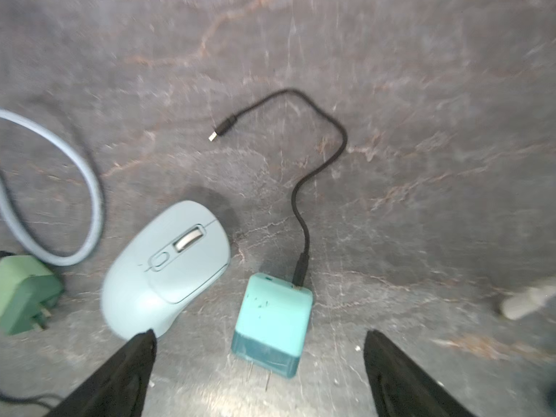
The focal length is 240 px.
- Is the blue wireless mouse positioned less than 0.05 m from the arm's fingertips?
- Nope.
- fingertips—the teal plug block distance? A rough figure will do.
- 0.05 m.
